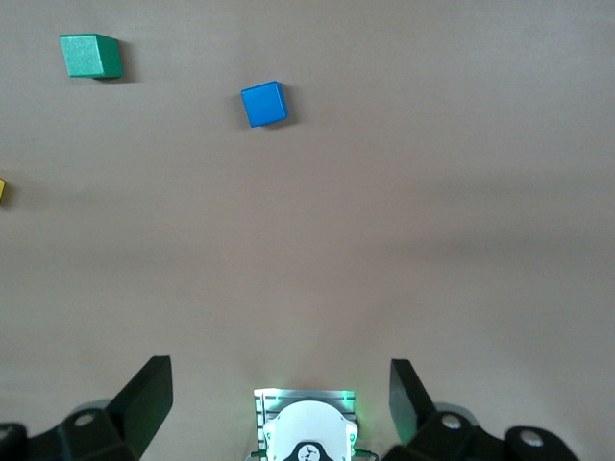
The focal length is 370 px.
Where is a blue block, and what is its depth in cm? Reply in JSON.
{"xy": [264, 105], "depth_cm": 49.2}
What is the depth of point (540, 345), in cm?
66.3
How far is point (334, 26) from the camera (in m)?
0.50
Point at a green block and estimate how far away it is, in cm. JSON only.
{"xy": [92, 55], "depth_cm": 46.9}
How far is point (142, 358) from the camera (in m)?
0.70
